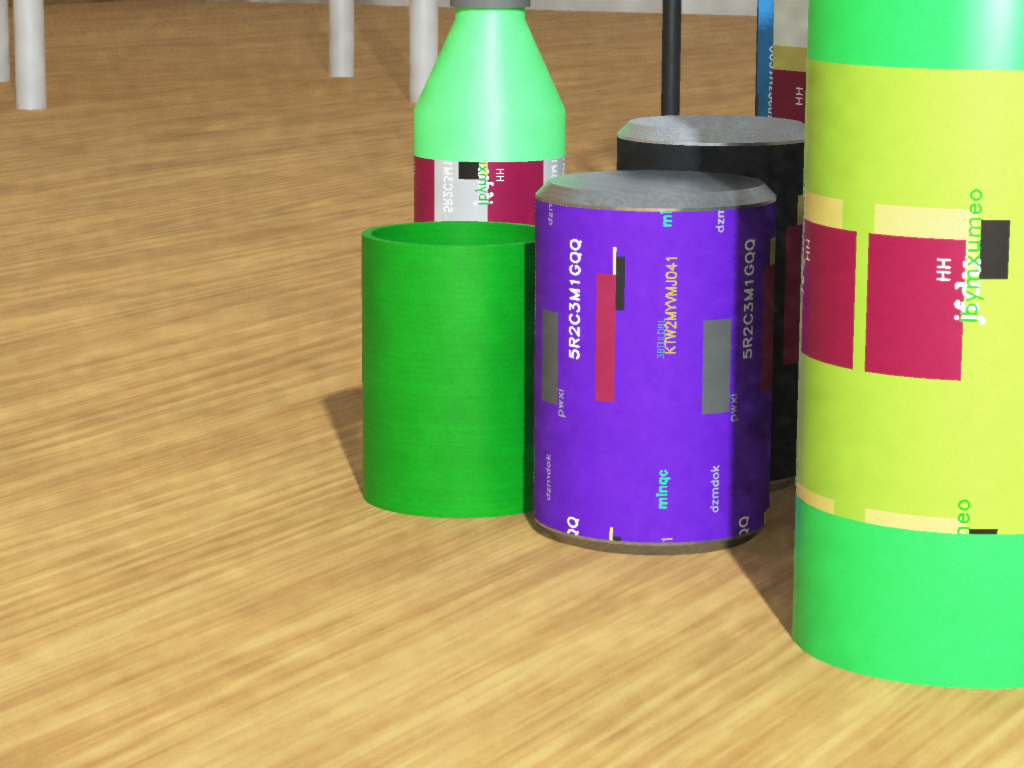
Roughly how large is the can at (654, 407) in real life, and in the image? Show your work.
True size ≈ 12.1 cm
Opposite edges: (653, 554), (656, 170)
Size in pixels = sqrt((656 - 653)^2 + (554 - 170)^2) = 384 px
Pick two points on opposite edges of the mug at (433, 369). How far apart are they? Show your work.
True size ≈ 5.7 cm
Opposite edges: (362, 369), (533, 369)
Size in pixels = 533 - 362 = 171 px
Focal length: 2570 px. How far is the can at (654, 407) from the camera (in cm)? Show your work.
Distance = focal length * true size / size in pixels = 2570 * 12.1 / 384 = 81.0 cm
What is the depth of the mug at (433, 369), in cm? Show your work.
Distance = focal length * true size / size in pixels = 2570 * 5.7 / 171 = 85.7 cm
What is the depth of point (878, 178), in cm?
63.6
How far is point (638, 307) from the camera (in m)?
0.76
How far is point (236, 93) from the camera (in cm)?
261.9
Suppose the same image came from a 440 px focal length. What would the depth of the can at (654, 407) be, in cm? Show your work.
Distance = focal length * true size / size in pixels = 440 * 12.1 / 384 = 13.9 cm
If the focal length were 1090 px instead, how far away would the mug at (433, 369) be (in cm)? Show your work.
Distance = focal length * true size / size in pixels = 1090 * 5.7 / 171 = 36.3 cm
